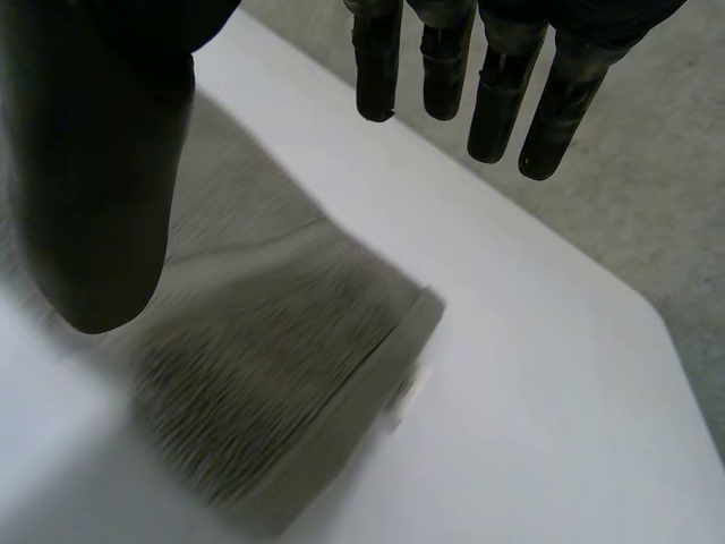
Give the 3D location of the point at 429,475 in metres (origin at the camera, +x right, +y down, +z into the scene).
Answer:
(0.034, 0.098, 0.210)

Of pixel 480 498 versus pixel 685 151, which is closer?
pixel 480 498

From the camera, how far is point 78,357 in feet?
0.542

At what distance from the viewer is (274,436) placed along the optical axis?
18.5cm

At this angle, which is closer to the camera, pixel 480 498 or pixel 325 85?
pixel 480 498

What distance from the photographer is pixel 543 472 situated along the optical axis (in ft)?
0.821

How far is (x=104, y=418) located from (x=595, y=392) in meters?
0.339

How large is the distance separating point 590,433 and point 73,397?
1.004 feet

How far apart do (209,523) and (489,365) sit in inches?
8.09

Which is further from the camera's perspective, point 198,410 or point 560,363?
point 560,363

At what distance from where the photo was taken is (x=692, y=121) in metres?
0.538

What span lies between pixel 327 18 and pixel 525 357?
22.23 inches

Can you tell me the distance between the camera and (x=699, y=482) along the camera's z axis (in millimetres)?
341

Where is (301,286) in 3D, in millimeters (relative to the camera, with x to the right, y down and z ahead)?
(-33, 10, 263)

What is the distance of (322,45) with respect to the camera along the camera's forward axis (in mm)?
670

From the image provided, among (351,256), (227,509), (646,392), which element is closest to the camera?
(227,509)

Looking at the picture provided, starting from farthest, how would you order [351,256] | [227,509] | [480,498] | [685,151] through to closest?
[685,151], [351,256], [480,498], [227,509]

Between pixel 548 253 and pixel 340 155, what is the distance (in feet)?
0.950

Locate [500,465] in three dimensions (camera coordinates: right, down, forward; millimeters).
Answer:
(76, 105, 237)

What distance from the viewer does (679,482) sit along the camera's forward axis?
1.062 feet

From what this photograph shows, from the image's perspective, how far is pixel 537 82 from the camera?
22.90 inches

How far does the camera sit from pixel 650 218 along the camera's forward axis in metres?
0.596
